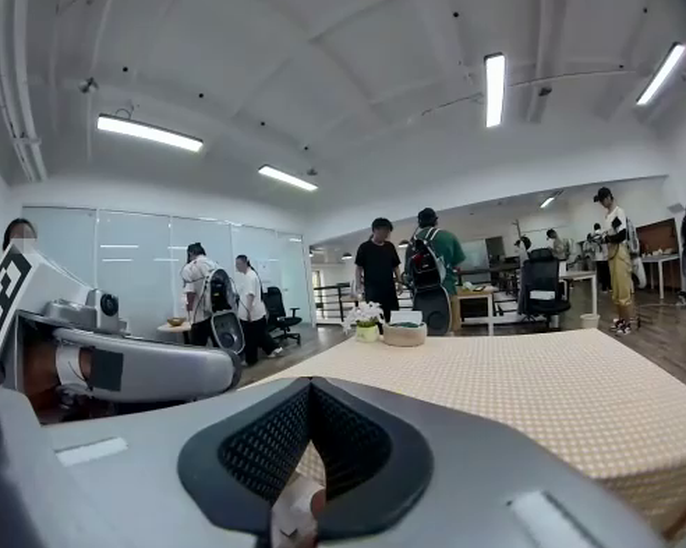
From the viewpoint of this photo, the surface at [488, 168] is 3.16m away.
Checking the surface at [264, 209] against the surface at [449, 98], the one with less depth is the surface at [449, 98].
The camera depth at the surface at [343, 200] is 4.77m.
